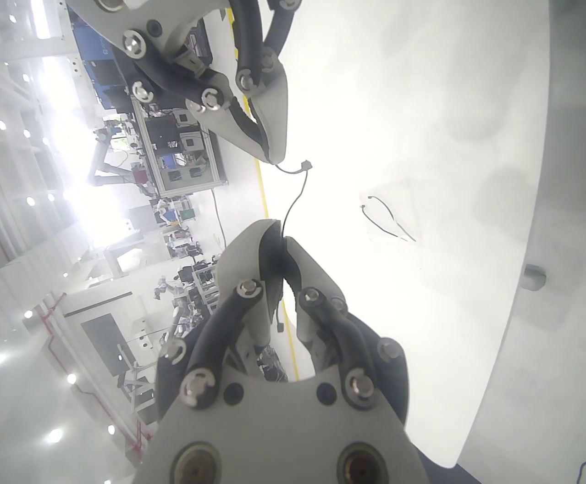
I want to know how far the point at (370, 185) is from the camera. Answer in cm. 34.3 centimetres
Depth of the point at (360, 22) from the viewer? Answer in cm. 27.1 centimetres
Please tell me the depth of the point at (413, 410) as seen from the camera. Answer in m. 0.403 metres
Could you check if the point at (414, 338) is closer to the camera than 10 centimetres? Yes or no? No
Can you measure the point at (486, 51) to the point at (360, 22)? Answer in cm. 16.9 centimetres
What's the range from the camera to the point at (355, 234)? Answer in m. 0.402 metres
